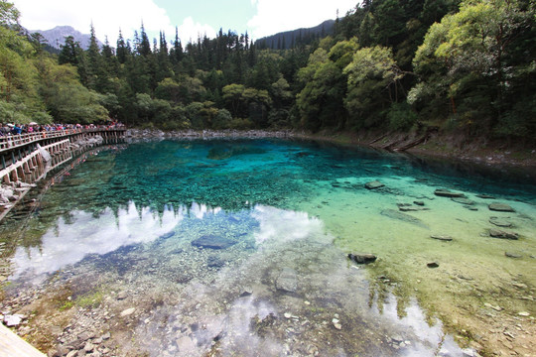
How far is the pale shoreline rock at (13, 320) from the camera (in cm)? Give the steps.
Endpoints: (2, 321), (23, 320)
Physical span ≈ 36.1 cm
Span in pixels = √((23 - 2)² + (321 - 320)²) = 21 px
Focal length ≈ 240 px
Depth = focal length × physical span / span in pixels = 240 × 36.1 / 21 = 412.6 cm
